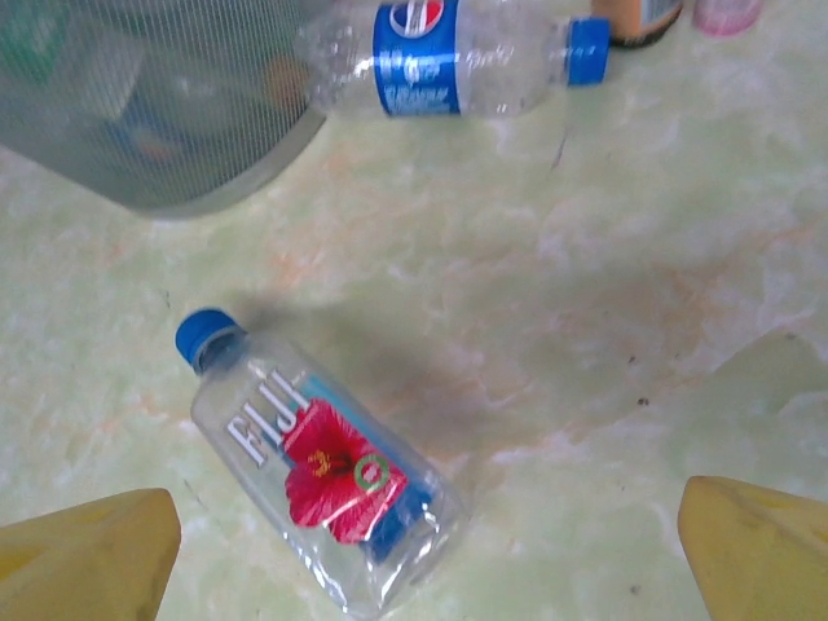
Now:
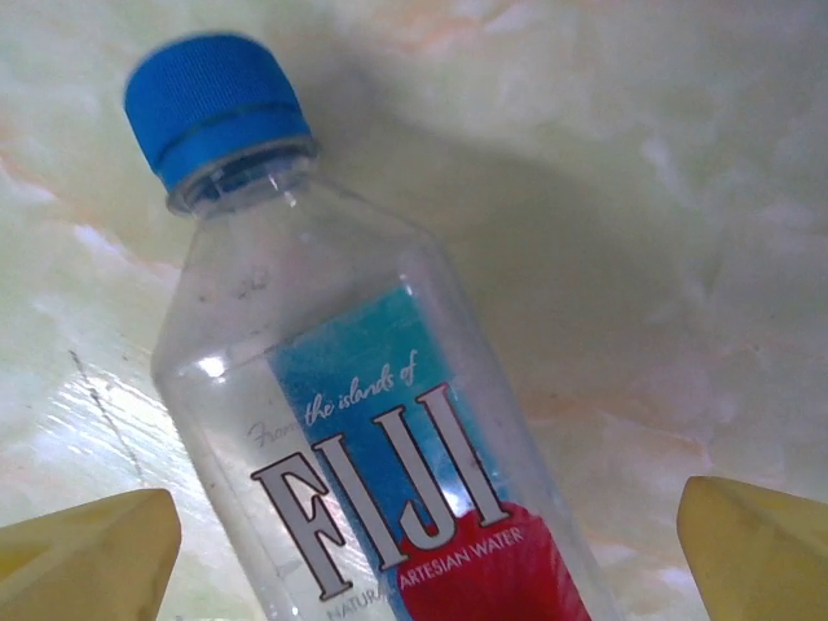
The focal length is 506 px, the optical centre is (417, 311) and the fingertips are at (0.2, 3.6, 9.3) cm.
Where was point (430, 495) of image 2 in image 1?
[284, 409]
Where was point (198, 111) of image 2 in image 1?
[195, 333]
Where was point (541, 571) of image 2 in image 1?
[329, 418]
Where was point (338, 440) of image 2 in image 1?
[247, 403]
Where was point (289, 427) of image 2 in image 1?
[232, 406]
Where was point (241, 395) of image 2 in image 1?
[214, 405]
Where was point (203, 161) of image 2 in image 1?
[199, 347]
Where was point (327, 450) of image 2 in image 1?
[246, 408]
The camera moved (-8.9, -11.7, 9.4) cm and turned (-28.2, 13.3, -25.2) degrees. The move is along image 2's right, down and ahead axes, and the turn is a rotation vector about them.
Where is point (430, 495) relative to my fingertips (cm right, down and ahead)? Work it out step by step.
In image 1: (284, 409)
Lens distortion: small
Corrected for the turn = (284, 409) rotated by (28.2, -13.3, 25.2) degrees = (162, 49)
Shift in y = 49 - 495 = -446 px
Pixels from centre = 49 - 311 = -262 px
Depth = (focal length * move down - pixels from centre * move ahead) / shift = (506 * (-11.7) - (-262) * 9.4) / (-446) = (-5920.2 - (-2462.8)) / (-446) = -3457.4 / (-446) = 7.8 cm
Right of the camera = (x - centre x) * depth / focal length = (430 - 417) * 7.8 / 506 = 0.2 cm
Down from the camera = (y - centre y) * depth / focal length = (495 - 311) * 7.8 / 506 = 2.8 cm
Offset = (right, down, depth) - fingertips = (0.2, 2.8, 7.8) - (0.2, 3.6, 9.3) = (0.0, -0.8, -1.5) cm
Between the fingers? maybe
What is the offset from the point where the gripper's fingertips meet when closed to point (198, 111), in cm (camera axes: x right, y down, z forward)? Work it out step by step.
In image 1: (195, 333)
Lens distortion: small
Corrected for the turn = (195, 333) rotated by (28.2, -13.3, 25.2) degrees = (62, -116)
Shift in y = -116 - 111 = -227 px
Pixels from centre = -116 - 311 = -427 px
Depth = (focal length * move down - pixels from centre * move ahead) / shift = (506 * (-11.7) - (-427) * 9.4) / (-227) = (-5920.2 - (-4013.8)) / (-227) = -1906.4 / (-227) = 8.4 cm
Right of the camera = (x - centre x) * depth / focal length = (198 - 417) * 8.4 / 506 = -3.6 cm
Down from the camera = (y - centre y) * depth / focal length = (111 - 311) * 8.4 / 506 = -3.3 cm
Offset = (right, down, depth) - fingertips = (-3.6, -3.3, 8.4) - (0.2, 3.6, 9.3) = (-3.8, -6.9, -0.9) cm
Between the fingers? no
